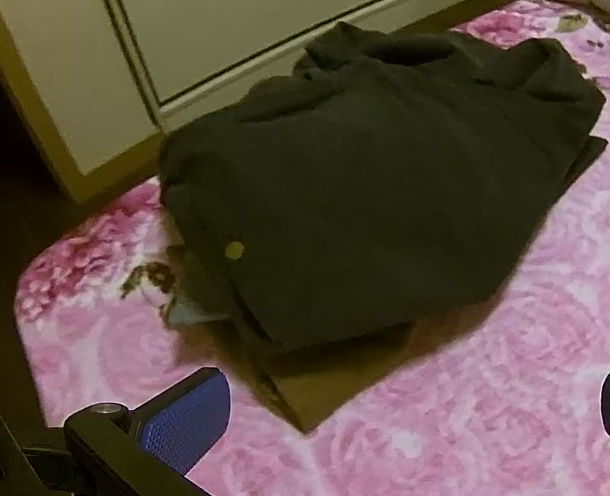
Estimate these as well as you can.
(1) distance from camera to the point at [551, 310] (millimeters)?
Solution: approximately 533 mm
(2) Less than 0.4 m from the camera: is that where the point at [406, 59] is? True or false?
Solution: false
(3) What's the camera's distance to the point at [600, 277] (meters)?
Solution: approximately 0.542 m
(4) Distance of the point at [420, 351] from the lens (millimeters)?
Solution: approximately 535 mm
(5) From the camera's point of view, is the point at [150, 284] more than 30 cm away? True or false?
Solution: true
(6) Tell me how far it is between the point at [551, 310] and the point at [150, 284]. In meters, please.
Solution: approximately 0.420 m
